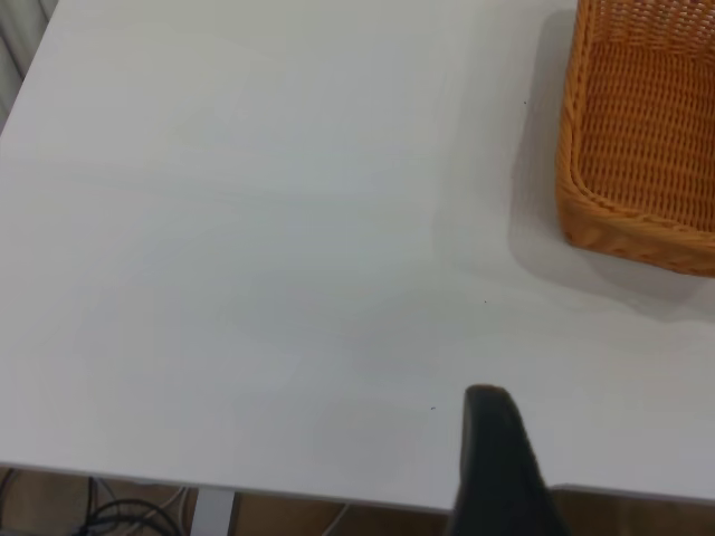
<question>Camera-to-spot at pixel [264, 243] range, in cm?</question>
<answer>51.1 centimeters</answer>
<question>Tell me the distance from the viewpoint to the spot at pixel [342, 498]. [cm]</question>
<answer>42.2 centimeters</answer>
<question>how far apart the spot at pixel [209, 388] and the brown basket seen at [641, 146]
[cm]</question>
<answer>40.3 centimeters</answer>
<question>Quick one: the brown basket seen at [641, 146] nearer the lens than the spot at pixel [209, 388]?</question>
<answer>no</answer>
